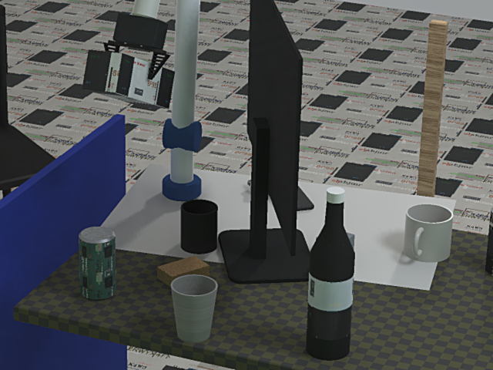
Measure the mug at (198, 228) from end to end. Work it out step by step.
True size ≈ 11.0 cm
Endpoints: (198, 254), (199, 200)
Size in pixels = √((199 - 198)² + (254 - 200)²) = 54 px
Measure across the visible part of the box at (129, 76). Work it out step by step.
True size ≈ 8.3 cm
Endpoints: (122, 100), (135, 58)
Size in pixels = √((135 - 122)² + (100 - 58)²) = 44 px
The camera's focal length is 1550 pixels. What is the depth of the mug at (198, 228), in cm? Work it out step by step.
Depth = focal length · true size / size in pixels = 1550 · 11.0 / 54 = 315.7 cm
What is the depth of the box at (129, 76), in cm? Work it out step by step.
Depth = focal length · true size / size in pixels = 1550 · 8.3 / 44 = 292.4 cm
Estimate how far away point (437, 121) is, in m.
5.122
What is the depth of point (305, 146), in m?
6.011
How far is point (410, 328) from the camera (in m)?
2.761
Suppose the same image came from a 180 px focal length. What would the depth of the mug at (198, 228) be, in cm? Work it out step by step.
Depth = focal length · true size / size in pixels = 180 · 11.0 / 54 = 36.7 cm
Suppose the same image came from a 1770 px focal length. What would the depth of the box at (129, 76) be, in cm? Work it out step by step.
Depth = focal length · true size / size in pixels = 1770 · 8.3 / 44 = 333.9 cm
